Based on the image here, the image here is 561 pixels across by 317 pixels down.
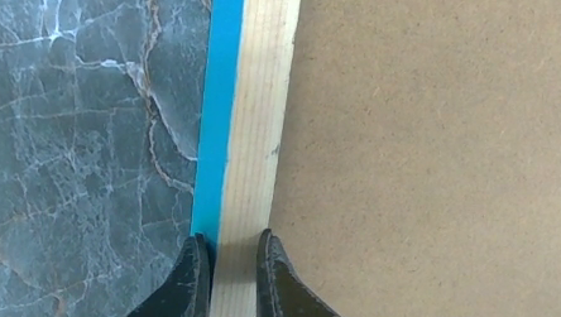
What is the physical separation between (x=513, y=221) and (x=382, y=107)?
0.270 feet

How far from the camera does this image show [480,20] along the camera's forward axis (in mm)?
177

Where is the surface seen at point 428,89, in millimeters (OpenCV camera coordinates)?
(46, -22, 176)

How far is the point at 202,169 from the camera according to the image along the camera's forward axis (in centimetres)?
15.0

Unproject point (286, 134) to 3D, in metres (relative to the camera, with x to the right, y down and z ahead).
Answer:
(0.001, -0.007, 0.158)

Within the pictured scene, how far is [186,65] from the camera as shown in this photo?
0.142m

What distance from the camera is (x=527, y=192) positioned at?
21.1cm

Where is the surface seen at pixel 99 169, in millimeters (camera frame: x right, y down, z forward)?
(-47, 3, 140)

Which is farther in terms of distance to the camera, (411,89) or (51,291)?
(411,89)

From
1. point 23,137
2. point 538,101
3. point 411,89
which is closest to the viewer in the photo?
point 23,137

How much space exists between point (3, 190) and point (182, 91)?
0.052 m

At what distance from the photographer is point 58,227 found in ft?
0.456

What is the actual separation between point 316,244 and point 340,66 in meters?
0.056

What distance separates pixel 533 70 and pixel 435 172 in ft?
0.160

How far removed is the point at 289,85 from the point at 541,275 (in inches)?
5.85

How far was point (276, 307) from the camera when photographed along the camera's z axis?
0.304ft

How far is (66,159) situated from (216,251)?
4.7cm

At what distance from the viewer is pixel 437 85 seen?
177mm

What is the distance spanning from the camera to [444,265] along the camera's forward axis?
0.205 metres

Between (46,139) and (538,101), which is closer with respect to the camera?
(46,139)

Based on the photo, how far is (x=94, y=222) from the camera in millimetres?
143

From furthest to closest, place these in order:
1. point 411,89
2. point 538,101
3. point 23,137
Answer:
point 538,101 → point 411,89 → point 23,137
